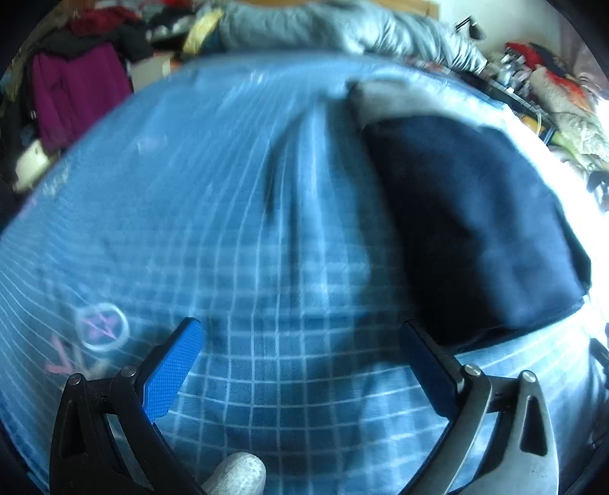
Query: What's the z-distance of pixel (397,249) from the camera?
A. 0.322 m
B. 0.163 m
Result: B
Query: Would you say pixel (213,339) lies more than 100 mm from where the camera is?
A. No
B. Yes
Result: B
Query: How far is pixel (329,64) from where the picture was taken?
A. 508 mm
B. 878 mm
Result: A
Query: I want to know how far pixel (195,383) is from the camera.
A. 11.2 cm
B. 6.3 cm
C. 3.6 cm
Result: A
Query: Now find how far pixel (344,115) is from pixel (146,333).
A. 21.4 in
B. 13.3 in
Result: B
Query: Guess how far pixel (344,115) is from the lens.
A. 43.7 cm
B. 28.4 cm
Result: B
